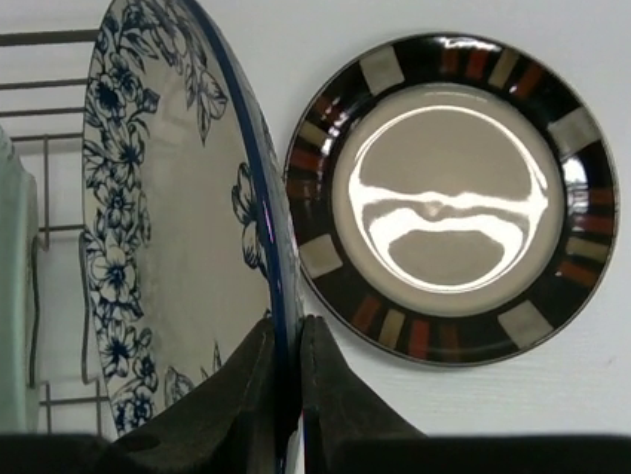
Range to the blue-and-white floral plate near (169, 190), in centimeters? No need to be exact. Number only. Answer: 23
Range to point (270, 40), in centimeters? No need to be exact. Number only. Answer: 43
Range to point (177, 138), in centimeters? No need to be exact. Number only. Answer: 22
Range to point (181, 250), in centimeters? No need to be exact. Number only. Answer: 23
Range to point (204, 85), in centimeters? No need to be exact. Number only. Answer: 19
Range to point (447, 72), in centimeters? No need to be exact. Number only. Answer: 42
